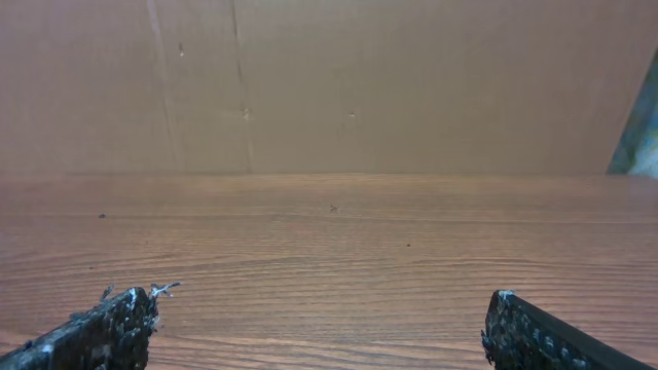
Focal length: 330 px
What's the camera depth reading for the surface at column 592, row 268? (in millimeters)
Somewhere near 375 millimeters.
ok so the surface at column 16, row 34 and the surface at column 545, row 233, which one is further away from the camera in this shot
The surface at column 16, row 34 is more distant.
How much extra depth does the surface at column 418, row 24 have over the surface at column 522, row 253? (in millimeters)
Looks like 123 millimeters.
